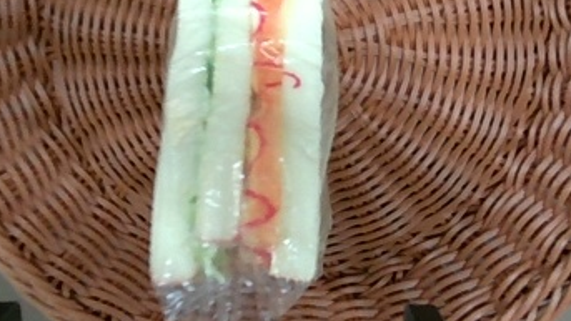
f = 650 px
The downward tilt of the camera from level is 72 deg.
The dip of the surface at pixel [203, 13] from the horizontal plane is 41 deg.
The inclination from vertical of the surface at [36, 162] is 31 deg.
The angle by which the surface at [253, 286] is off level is 11 deg.
